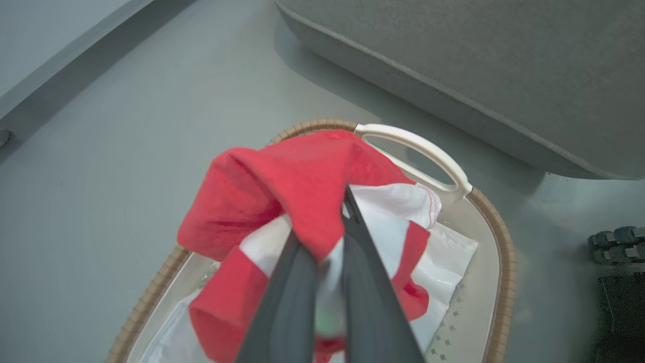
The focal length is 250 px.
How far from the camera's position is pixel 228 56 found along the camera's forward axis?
449 mm

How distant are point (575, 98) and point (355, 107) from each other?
0.276 metres

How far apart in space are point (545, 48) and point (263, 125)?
0.353m

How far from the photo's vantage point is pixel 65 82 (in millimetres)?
394

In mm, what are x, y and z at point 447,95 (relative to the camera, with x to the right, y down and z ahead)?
(155, -96, 300)

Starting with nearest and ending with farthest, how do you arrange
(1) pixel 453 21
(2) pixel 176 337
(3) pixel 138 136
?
(2) pixel 176 337 → (1) pixel 453 21 → (3) pixel 138 136

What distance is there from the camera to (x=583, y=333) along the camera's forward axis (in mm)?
316

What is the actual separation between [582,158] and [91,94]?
712mm

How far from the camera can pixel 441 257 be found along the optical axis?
0.239m

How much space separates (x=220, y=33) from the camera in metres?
0.470

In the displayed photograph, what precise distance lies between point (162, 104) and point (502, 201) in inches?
22.64

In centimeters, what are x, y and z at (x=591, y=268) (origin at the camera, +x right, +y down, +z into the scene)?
(41.5, 14.9, 35.1)

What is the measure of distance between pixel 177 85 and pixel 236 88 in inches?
4.03

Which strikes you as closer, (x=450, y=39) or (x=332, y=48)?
(x=450, y=39)

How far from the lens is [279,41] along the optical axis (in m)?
0.473

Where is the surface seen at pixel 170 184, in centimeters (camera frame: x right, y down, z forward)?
(-22.0, 1.8, 34.8)

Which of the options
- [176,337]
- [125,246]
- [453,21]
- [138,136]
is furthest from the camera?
[138,136]

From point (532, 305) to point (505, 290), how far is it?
225mm

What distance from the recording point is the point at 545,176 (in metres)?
0.399

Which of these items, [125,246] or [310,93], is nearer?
[125,246]

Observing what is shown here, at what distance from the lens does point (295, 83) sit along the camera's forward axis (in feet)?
1.428

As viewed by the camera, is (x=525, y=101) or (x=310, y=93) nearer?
(x=525, y=101)

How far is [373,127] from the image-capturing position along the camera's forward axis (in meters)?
0.222
